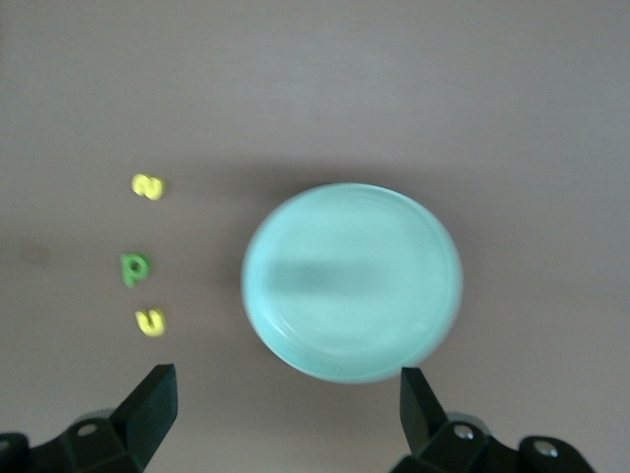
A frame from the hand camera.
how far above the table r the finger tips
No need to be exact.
about 209 millimeters

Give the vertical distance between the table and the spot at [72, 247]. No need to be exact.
about 0 millimeters

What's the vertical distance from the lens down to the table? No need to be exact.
about 351 millimeters

